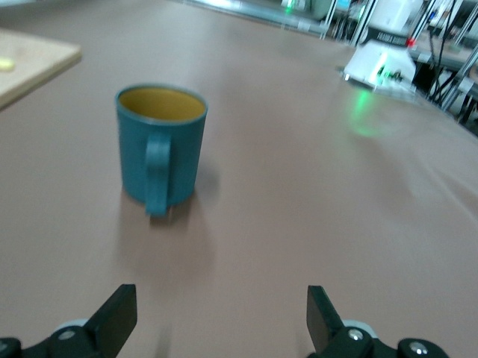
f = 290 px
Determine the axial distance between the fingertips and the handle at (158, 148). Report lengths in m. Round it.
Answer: Roughly 0.07 meters.
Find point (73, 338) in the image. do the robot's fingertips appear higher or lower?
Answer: Higher.
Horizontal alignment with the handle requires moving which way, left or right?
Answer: Left.
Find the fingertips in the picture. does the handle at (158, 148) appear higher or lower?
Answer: Higher.
